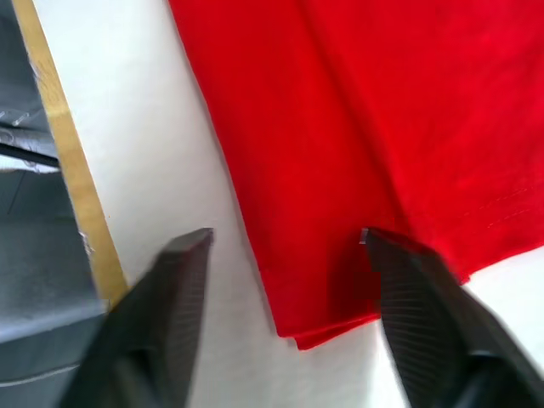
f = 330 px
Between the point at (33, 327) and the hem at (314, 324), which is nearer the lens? The hem at (314, 324).
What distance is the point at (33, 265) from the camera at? Approximately 23.8 cm.
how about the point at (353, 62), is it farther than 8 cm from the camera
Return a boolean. True
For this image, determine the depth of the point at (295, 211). Approximately 10.4 cm.
